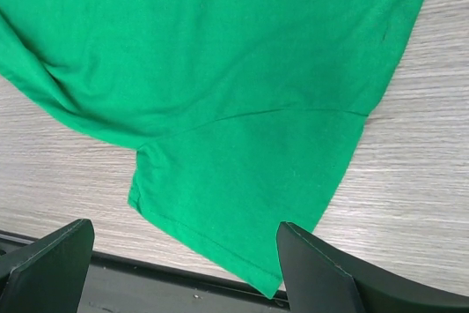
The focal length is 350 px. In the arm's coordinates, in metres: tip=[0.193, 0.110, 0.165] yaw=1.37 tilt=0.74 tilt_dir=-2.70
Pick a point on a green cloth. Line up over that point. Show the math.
Green cloth: pixel (241, 81)
Spot straight below the gripper: (276, 156)
Offset right in the picture ≈ -0.032 m
Offset up in the picture ≈ 0.057 m
Picture right, in the arm's axes = (cos(yaw), sin(yaw)) = (cos(1.37), sin(1.37)) = (0.199, 0.980)
Picture up, in the arm's axes = (-sin(yaw), cos(yaw)) = (-0.980, 0.199)
Move = offset right * picture right + offset up * picture up = -0.032 * (0.199, 0.980) + 0.057 * (-0.980, 0.199) = (-0.062, -0.020) m
Target = tip + move = (0.193, 0.110) + (-0.062, -0.020) = (0.131, 0.090) m
Distance to move = sqrt((-0.062)^2 + (-0.020)^2) = 0.065 m
Lined up to begin with (within 0.02 m)? 0.065 >= 0.02, so no
